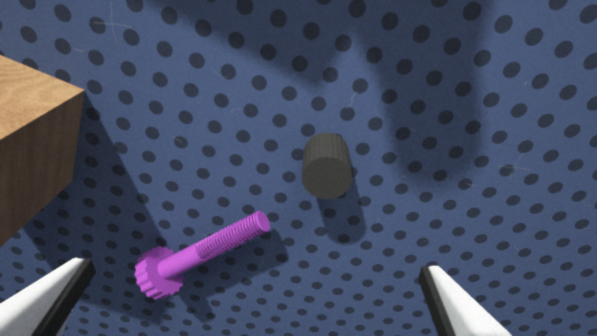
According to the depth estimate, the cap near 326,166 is 12.8 centimetres from the camera.
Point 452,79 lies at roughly 13.0 centimetres from the camera.
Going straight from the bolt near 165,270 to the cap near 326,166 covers 9.5 centimetres.
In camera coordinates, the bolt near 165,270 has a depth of 16.6 centimetres.
